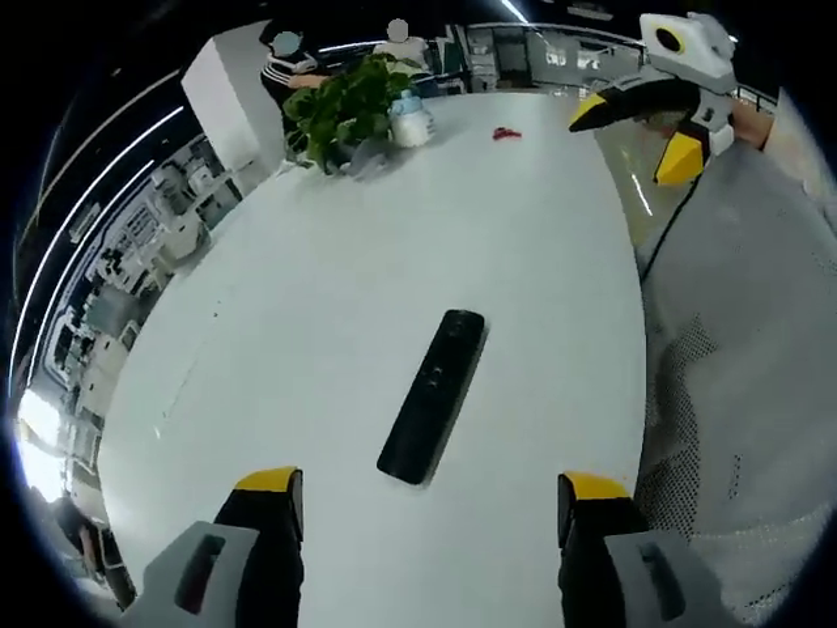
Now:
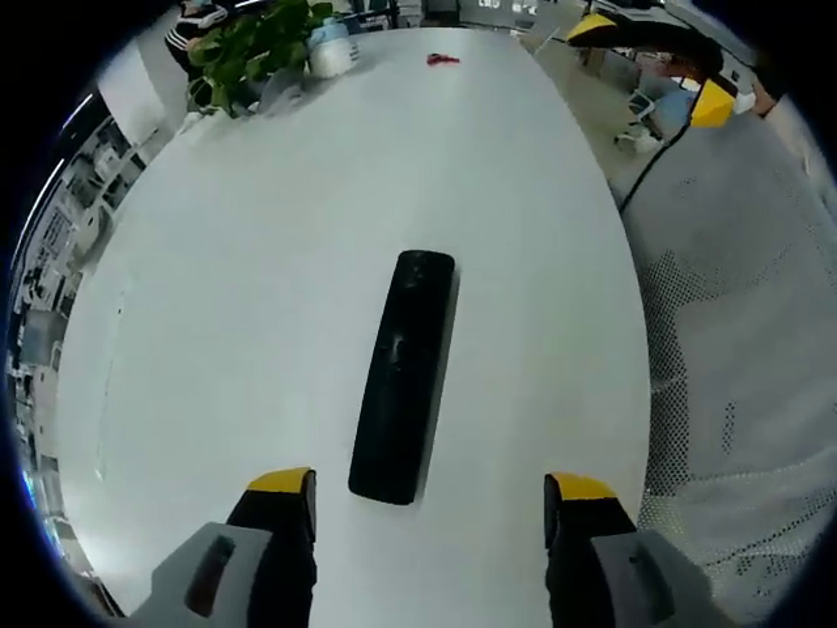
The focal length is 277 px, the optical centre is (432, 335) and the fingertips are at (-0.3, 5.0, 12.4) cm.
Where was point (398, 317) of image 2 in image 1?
[438, 354]
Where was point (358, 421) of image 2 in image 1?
[395, 421]
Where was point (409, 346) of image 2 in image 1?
[443, 374]
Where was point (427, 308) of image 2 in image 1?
[459, 350]
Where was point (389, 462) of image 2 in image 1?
[410, 451]
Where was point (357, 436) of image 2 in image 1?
[392, 430]
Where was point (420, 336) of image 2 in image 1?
[451, 369]
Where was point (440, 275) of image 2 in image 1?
[473, 329]
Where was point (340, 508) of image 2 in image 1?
[366, 482]
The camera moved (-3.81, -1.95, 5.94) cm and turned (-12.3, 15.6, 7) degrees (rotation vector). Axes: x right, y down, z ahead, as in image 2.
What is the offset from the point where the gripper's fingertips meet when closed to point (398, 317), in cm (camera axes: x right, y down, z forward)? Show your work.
Match in image 1: (438, 354)
Lens distortion: small
Without the rotation = (438, 354) rotated by (12.3, -15.6, -7) degrees = (359, 298)
Parallax in x = 359 − 398 = -39 px
Pixels from centre = 359 − 432 = -73 px
Depth = (focal length × move right − pixels from centre × move ahead) ÷ parallax = (277 × (-3.81) − (-73) × 5.94) ÷ (-39) = (-1055.37 − (-433.62)) ÷ (-39) = -621.75 ÷ (-39) = 15.9 cm
Right of the camera = (x − centre x) × depth ÷ focal length = (398 − 432) × 15.9 ÷ 277 = -2.0 cm
Down from the camera = (y − centre y) × depth ÷ focal length = (317 − 335) × 15.9 ÷ 277 = -1.0 cm
Offset = (right, down, depth) − fingertips = (-2.0, -1.0, 15.9) − (-0.3, 5.0, 12.4) = (-1.7, -6.0, 3.5) cm
Would the fingertips close on that exact spot? no
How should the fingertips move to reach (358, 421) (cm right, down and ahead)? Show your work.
Match in image 1: (395, 421)
Lens distortion: small
Without the rotation = (395, 421) rotated by (12.3, -15.6, -7) degrees = (325, 371)
Parallax in y = 371 − 421 = -50 px
Pixels from centre = 371 − 335 = 36 px
Depth = (focal length × move down − pixels from centre × move ahead) ÷ parallax = (277 × (-1.95) − 36 × 5.94) ÷ (-50) = (-540.15 − 213.84) ÷ (-50) = -753.99 ÷ (-50) = 15.1 cm
Right of the camera ≈ -4.3 cm
Down from the camera ≈ 5.0 cm
Offset = (right, down, depth) − fingertips = (-4.3, 5.0, 15.1) − (-0.3, 5.0, 12.4) = (-4.0, 0.0, 2.7) cm
Would the fingertips close on that exact spot? no
